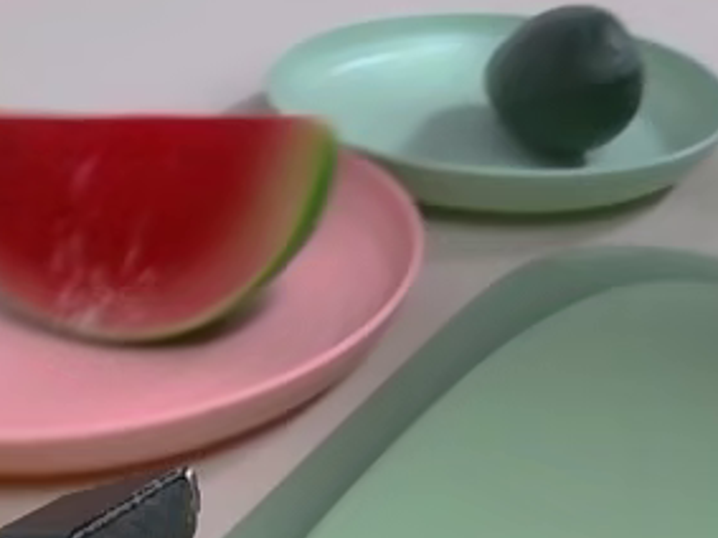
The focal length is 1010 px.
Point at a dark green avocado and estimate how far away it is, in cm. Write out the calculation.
Pixel: (561, 79)
Edges: (508, 140), (621, 27)
Apparent size = √((621 - 508)² + (140 - 27)²) = 160 px
Actual size ≈ 6.0 cm
Depth = focal length × actual size / apparent size = 1010 × 6.0 / 160 = 37.9 cm
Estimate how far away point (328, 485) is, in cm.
24.3
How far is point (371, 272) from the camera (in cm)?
31.5
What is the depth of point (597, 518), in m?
0.234
